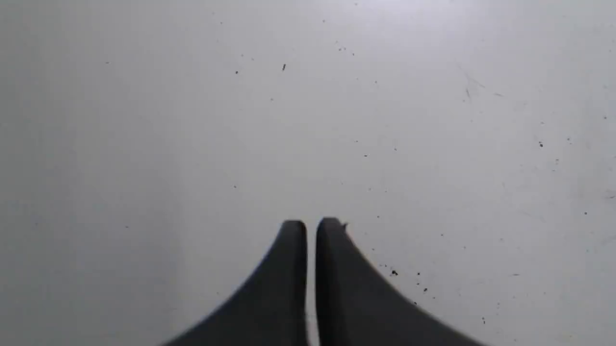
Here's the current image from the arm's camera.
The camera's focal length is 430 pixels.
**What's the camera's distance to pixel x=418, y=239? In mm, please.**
Somewhere near 260 millimetres.

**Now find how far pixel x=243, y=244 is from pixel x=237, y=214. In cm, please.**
~1.8 centimetres

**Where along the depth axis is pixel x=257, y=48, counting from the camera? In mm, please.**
Somewhere near 267 millimetres.

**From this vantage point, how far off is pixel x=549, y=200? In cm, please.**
About 26.3 centimetres.

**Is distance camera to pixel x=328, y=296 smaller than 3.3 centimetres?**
no

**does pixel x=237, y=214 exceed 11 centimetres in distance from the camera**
yes

